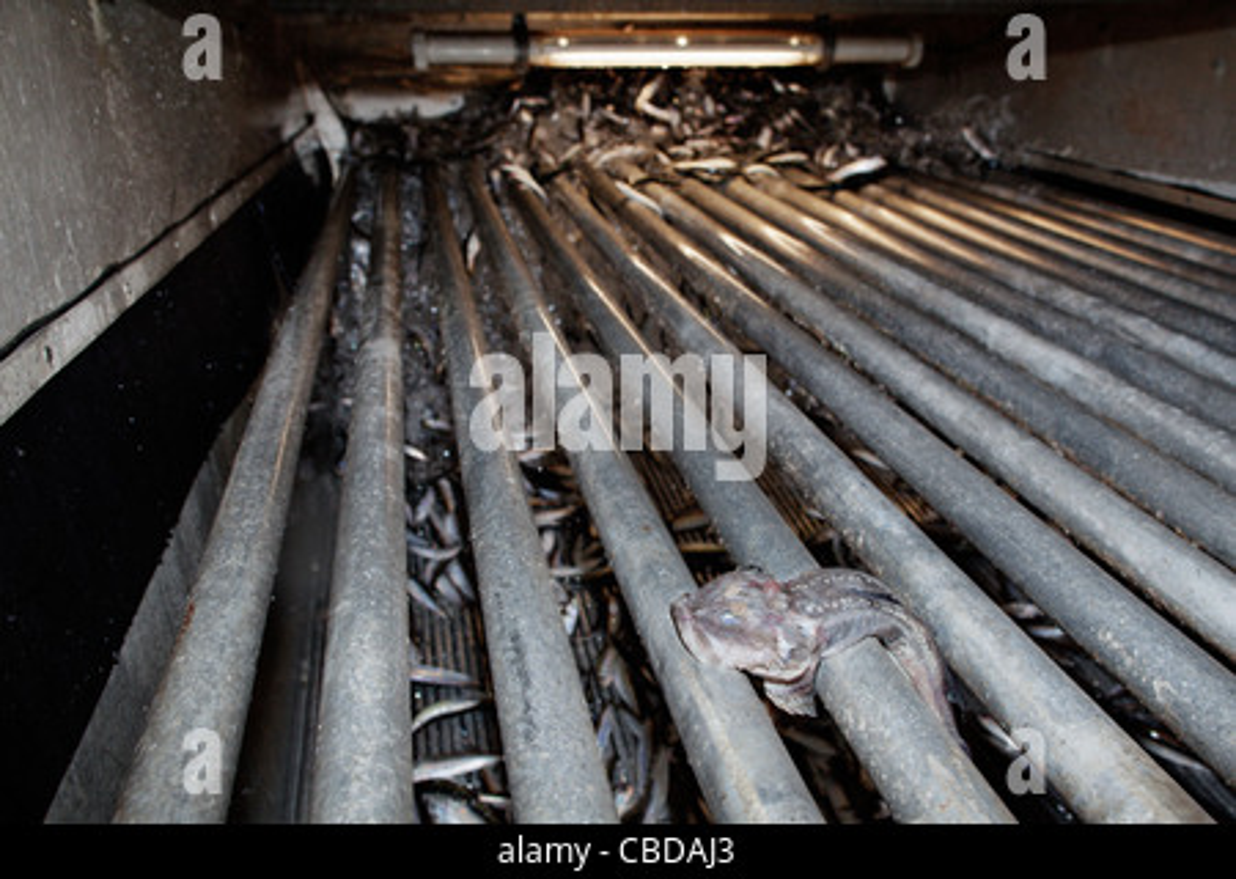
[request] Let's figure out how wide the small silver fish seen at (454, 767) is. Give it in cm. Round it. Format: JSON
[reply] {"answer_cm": 2}
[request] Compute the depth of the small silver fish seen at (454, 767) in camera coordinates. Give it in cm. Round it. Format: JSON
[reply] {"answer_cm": 123}
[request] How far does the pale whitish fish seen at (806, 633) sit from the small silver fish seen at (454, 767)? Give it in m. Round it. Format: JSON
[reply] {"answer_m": 0.54}
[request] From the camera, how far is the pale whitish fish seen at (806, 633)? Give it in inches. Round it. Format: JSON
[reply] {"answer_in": 37}
